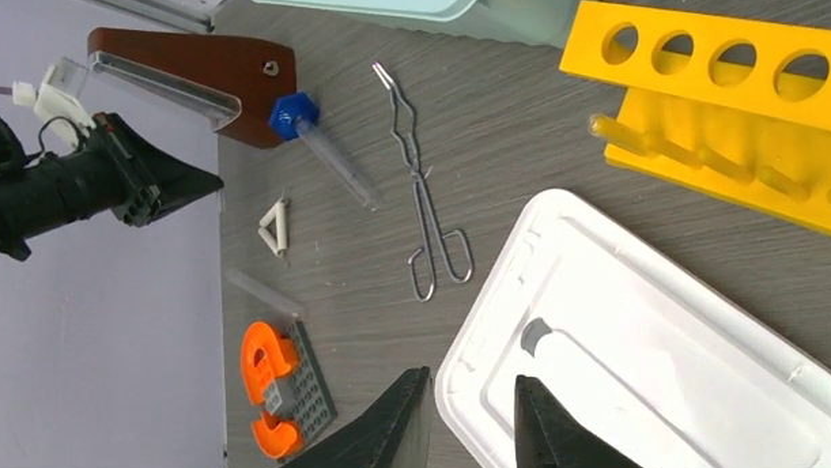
- Left or right of the gripper: the lid at (667, 370)? Answer in a sentence.
- The side of the gripper that the lid at (667, 370) is on is the right.
